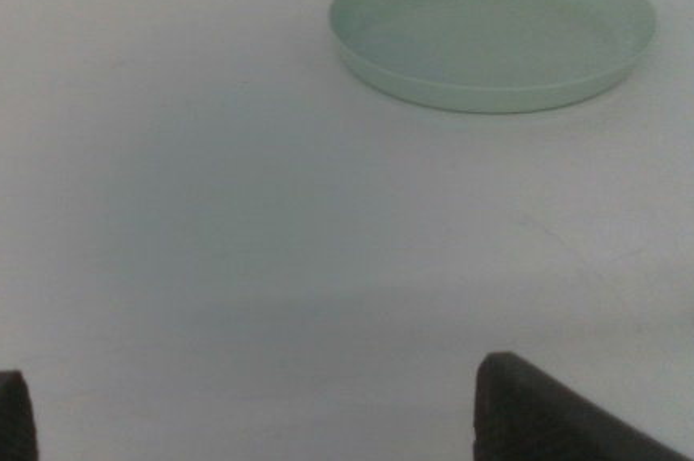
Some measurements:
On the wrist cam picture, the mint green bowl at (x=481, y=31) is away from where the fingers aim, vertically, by 18 millimeters up.
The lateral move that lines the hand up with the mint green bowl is 149 millimeters to the right.
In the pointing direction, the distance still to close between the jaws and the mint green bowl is 365 millimeters.
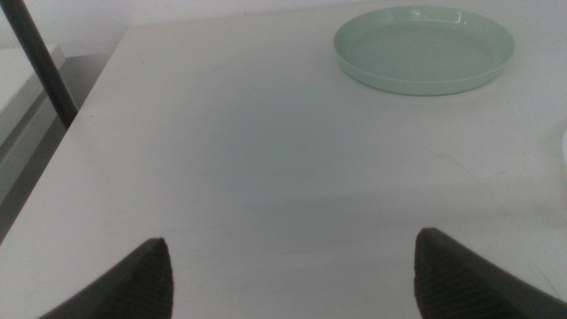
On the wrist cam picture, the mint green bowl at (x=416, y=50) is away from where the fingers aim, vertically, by 18 millimeters up.
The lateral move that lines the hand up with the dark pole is 235 millimeters to the left.
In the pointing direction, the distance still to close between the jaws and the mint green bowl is 365 millimeters.
